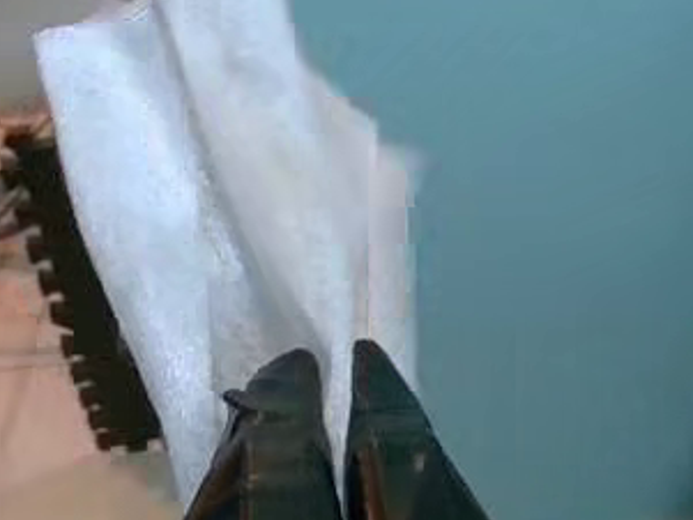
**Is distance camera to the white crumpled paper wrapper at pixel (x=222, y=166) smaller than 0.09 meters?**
No.

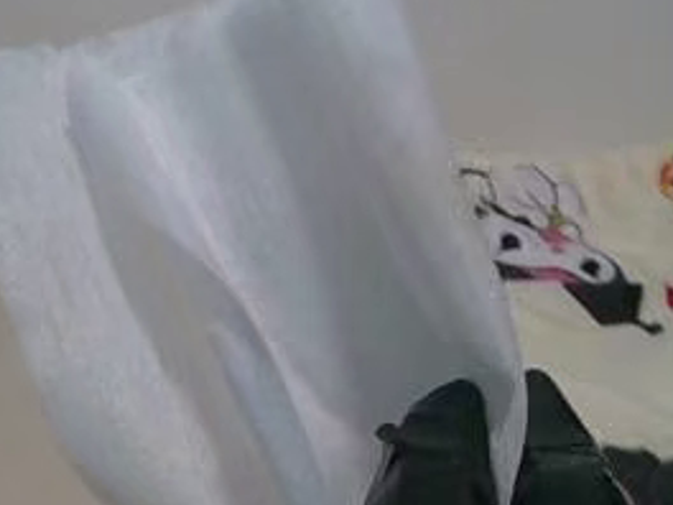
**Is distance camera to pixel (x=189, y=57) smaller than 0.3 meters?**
Yes.

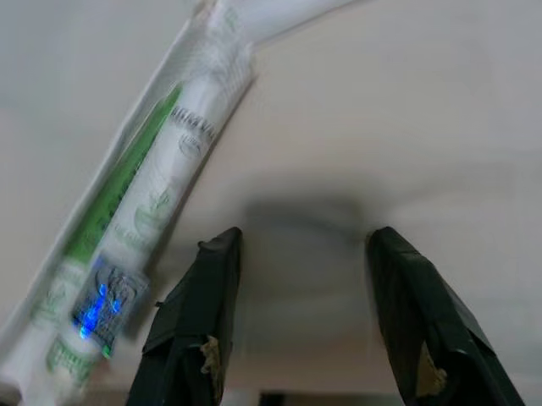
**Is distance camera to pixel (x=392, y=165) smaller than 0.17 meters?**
Yes.

